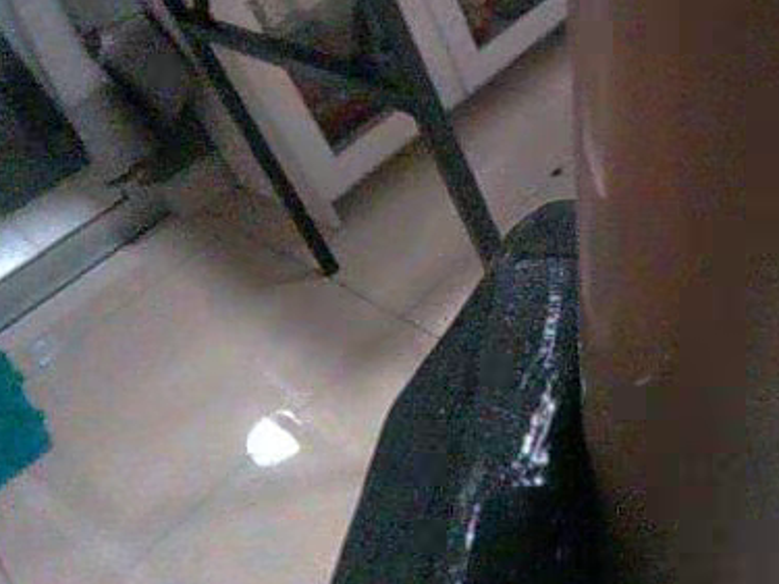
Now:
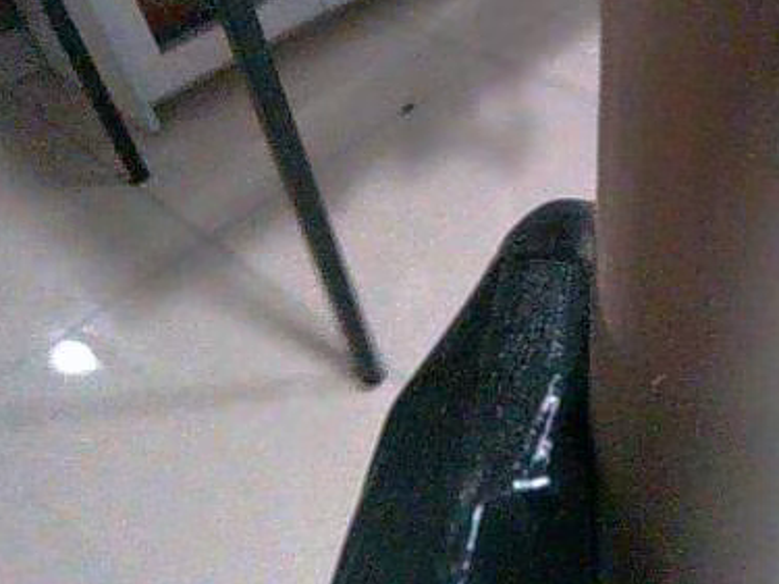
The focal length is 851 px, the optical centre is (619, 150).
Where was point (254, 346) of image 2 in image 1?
hidden
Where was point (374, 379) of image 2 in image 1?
hidden
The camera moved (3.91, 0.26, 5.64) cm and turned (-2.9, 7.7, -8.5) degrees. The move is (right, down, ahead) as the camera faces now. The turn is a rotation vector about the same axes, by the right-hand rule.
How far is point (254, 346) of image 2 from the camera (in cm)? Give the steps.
In image 1: hidden, so can't triangulate
Depth ≈ 93.9 cm
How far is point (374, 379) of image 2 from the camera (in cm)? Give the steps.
In image 1: hidden, so can't triangulate
Depth ≈ 88.5 cm
